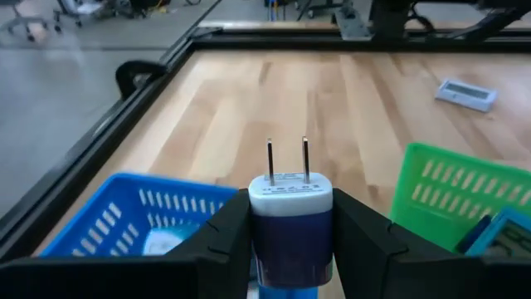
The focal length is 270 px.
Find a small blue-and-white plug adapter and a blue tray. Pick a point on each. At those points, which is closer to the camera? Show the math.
Small blue-and-white plug adapter: pixel (290, 196), depth ≈ 8.2 cm
Blue tray: pixel (138, 203), depth ≈ 20.4 cm
Comparison: 8.2 < 20.4
Answer: small blue-and-white plug adapter
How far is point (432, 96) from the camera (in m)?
0.363
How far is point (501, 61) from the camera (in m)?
0.434
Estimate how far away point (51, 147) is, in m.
1.675
